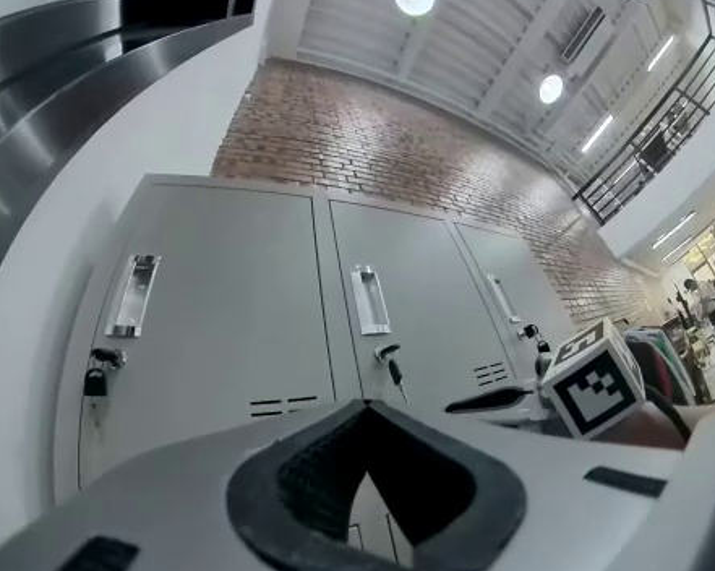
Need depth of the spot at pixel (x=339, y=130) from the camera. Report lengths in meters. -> 1.545 m
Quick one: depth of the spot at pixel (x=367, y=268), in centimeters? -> 35.5 cm
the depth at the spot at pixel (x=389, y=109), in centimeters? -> 228.3 cm
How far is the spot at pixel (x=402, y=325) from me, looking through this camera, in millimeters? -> 320 mm
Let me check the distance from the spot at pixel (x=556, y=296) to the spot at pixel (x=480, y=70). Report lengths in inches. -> 183.9 in
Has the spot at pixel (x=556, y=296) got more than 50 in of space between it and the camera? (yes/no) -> No
